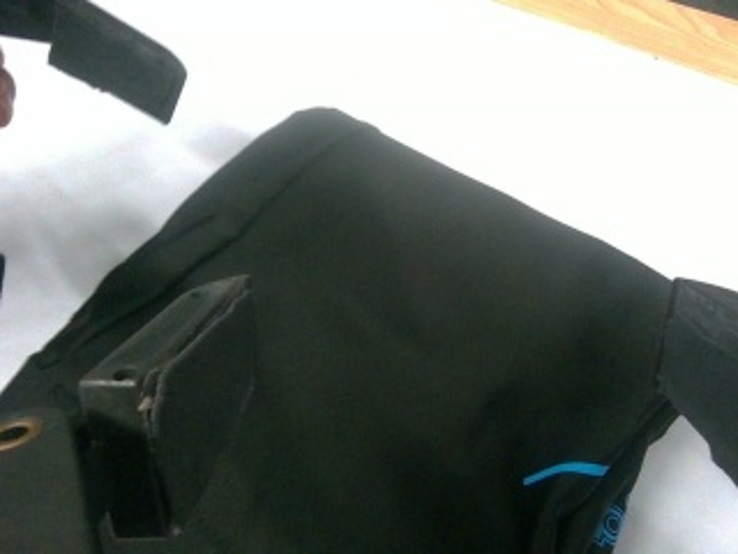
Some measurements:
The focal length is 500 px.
<question>Which is at a greater distance from the camera, the spot at (531, 162) or the cloth located at (413, 347)?</question>
<answer>spot at (531, 162)</answer>
<question>Can you tell if the spot at (319, 236) is closer to the camera than the spot at (529, 49)?</question>
<answer>yes</answer>
<question>Quick check: how far is the cloth located at (413, 347) from the spot at (146, 227) (millimeters)? Number only.</question>
<answer>145</answer>
<question>Tell me the distance from the camera to the spot at (300, 289). I need it in millimeters. Number only.</question>
<answer>180</answer>
<question>What depth would a depth sensor at the camera report for the spot at (734, 211) (millimeters)? Number only.</question>
<answer>201</answer>
<question>Of the spot at (146, 227) and the spot at (704, 257), is the latter farther from the camera?</question>
<answer>no</answer>
<question>How far apart, point to point, are the spot at (319, 236) and the spot at (734, 211) (millimeters)? Number only.</question>
<answer>174</answer>
